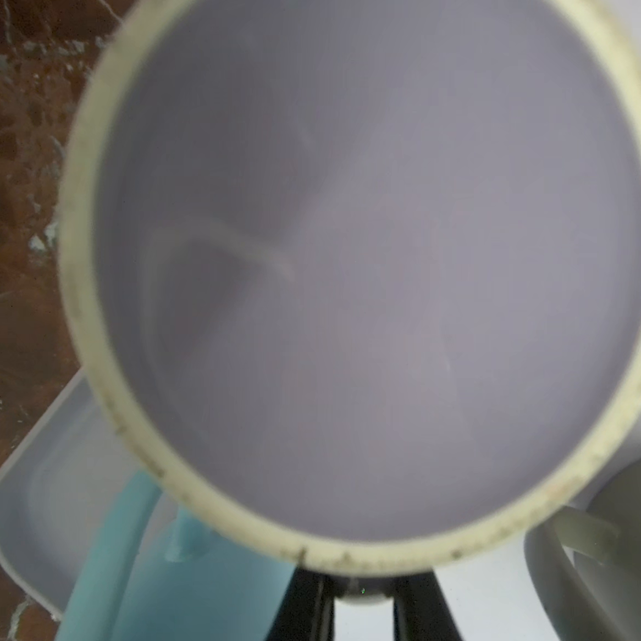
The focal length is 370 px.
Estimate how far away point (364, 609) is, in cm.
15.9
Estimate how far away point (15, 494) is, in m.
0.150
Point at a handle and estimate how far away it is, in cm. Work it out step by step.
Position in the image: (84, 635)
Opposite edges: (85, 561), (129, 577)
Size in the image = √((129 - 85)² + (577 - 561)²) = 47 px
Physical size ≈ 1.1 cm
Distance = focal length · physical size / size in the image = 370 · 1.1 / 47 = 8.7 cm
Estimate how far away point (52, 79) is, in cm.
12.9
